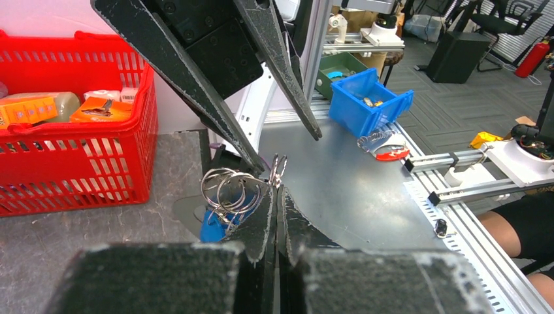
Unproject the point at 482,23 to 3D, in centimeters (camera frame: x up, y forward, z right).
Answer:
(151.4, 316.0, 227.5)

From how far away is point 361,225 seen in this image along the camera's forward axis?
619mm

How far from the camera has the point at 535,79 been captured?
3.271m

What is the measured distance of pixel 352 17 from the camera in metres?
1.295

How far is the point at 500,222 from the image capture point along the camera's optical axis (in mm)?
774

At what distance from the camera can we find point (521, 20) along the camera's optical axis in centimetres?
310.6

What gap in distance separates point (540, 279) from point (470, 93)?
2.685m

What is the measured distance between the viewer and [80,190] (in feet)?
1.697

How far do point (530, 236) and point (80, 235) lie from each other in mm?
1087

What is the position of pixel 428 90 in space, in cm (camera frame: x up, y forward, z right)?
(66.6, 278.7, 146.5)

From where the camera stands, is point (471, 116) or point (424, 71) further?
point (424, 71)

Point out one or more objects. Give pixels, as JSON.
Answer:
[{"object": "blue-capped key", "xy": [210, 226]}, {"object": "keyring", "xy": [277, 171]}]

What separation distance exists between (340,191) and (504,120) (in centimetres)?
266.5

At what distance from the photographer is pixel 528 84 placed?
3171 millimetres

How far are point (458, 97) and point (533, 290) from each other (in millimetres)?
2677

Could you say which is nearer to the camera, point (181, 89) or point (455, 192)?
point (181, 89)

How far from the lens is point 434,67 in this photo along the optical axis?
295.6cm

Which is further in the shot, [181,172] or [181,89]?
[181,172]
